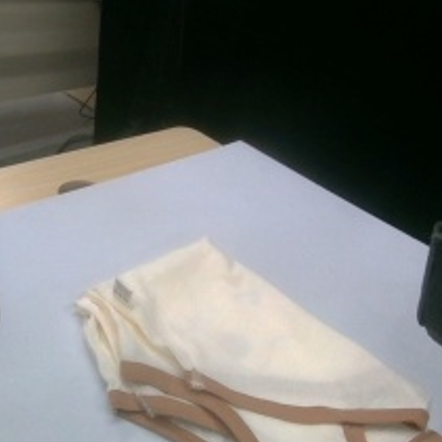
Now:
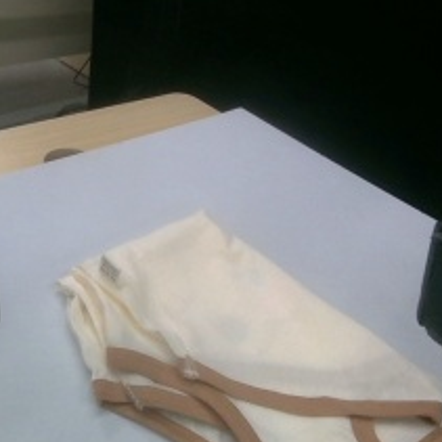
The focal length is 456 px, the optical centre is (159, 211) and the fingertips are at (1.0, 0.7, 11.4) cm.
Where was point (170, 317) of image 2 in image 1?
[178, 334]
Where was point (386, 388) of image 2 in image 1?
[375, 397]
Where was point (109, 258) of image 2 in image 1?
[122, 281]
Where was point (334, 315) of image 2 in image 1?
[328, 332]
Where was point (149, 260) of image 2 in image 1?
[158, 283]
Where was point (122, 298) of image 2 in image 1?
[134, 317]
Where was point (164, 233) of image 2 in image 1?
[171, 258]
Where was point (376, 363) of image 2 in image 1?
[366, 375]
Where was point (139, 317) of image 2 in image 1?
[149, 334]
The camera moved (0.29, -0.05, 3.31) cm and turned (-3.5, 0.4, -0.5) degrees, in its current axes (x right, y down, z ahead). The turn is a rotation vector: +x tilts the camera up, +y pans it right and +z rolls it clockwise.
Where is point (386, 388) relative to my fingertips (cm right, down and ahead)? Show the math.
Match in image 1: (375, 397)
Lens distortion: small
With the camera's turn undone = (375, 397) rotated by (3.5, -0.4, 0.5) degrees = (365, 367)
Disparity in x = 365 - 386 = -21 px
Pixels from centre = 365 - 159 = 206 px
Depth = (focal length * move right - pixels from centre * move ahead) / disparity = (456 * 0.29 - 206 * 3.31) / (-21) = (132.24 - 681.86) / (-21) = -549.62 / (-21) = 26.2 cm
Right of the camera ~ 13.2 cm
Down from the camera ~ 10.2 cm
From the fingertips = (right, down, depth) - fingertips = (13.2, 10.2, 26.2) - (1.0, 0.7, 11.4) = (12.2, 9.5, 14.8) cm
Between the fingers? no
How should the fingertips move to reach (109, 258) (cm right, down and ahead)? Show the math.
Match in image 1: (122, 281)
Lens distortion: small, but the parallax is too slight for a reliable depth
Depth ~ 28.8 cm
Right of the camera = (x - centre x) * depth / focal length = (109 - 159) * 28.8 / 456 = -3.2 cm
Down from the camera = (y - centre y) * depth / focal length = (258 - 211) * 28.8 / 456 = 3.0 cm
From the fingertips = (right, down, depth) - fingertips = (-3.2, 3.0, 28.8) - (1.0, 0.7, 11.4) = (-4.2, 2.3, 17.4) cm
Between the fingers? no
